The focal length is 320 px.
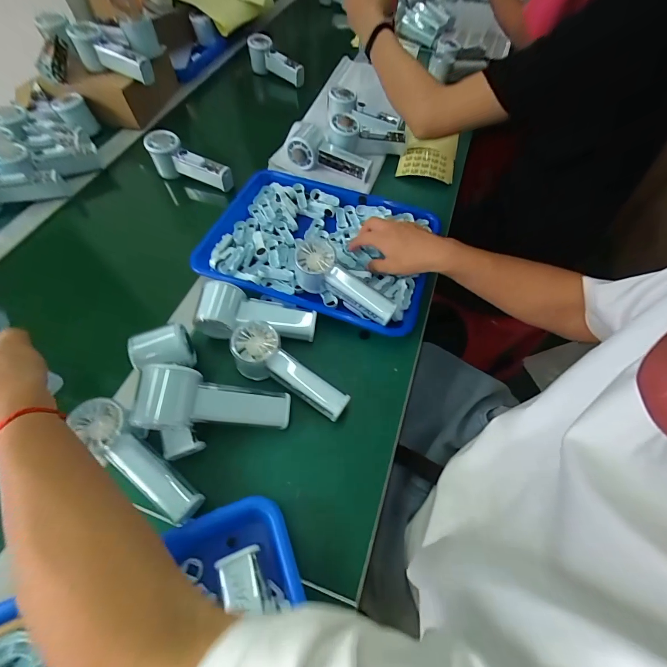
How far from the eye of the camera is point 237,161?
0.97 meters

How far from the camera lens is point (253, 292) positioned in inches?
17.50

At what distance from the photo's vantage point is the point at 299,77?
0.72 meters

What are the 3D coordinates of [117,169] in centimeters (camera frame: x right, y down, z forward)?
(-50.0, -38.0, 74.9)

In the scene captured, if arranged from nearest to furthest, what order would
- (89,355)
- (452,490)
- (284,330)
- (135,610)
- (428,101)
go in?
(135,610), (452,490), (284,330), (428,101), (89,355)

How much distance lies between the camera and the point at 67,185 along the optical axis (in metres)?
0.55

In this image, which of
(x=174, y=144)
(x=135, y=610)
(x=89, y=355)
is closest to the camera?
(x=135, y=610)

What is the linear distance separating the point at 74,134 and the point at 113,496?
662mm

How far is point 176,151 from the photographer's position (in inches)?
22.07

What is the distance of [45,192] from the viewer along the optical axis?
1.735 feet

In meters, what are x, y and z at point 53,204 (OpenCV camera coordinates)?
(-0.474, -0.219, 0.547)

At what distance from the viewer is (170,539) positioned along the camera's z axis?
30.6 centimetres

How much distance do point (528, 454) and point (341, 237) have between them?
15.06 inches

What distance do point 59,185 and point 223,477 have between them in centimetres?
54.8

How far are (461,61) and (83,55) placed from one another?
2.457ft

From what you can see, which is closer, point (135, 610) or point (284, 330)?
point (135, 610)

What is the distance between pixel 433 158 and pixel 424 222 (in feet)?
0.67

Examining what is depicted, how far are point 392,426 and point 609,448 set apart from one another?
219mm

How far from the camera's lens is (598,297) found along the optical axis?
336 millimetres

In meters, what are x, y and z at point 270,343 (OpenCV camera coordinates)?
(-0.074, 0.012, 0.376)

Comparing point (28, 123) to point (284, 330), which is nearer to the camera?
point (284, 330)

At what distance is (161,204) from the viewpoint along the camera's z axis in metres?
0.86

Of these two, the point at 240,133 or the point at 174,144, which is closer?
the point at 174,144
